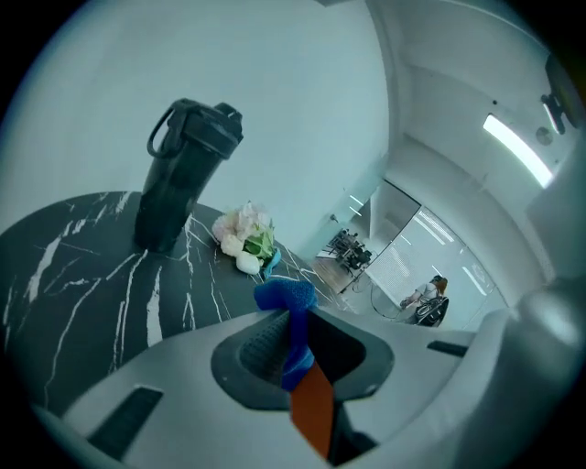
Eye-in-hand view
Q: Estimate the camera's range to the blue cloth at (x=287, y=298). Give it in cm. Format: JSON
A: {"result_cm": 9.9}
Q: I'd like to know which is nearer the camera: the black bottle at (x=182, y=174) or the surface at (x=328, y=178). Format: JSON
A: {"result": "black bottle at (x=182, y=174)"}
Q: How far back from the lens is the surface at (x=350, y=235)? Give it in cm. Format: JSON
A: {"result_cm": 432.1}
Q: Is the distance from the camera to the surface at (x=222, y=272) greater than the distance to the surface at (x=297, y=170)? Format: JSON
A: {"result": false}
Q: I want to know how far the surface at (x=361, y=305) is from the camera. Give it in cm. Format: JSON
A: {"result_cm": 196.8}
